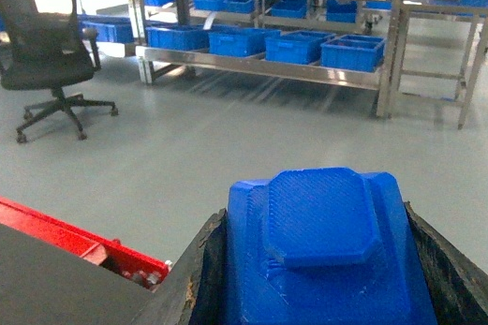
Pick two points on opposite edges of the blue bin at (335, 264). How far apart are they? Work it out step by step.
Actual size ≈ 4.1 cm
Edge pixels: (225, 264), (420, 264)
Size in the image = 420 − 225 = 195 px
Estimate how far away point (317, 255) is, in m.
0.070
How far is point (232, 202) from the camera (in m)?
0.093
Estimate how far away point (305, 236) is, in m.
0.074
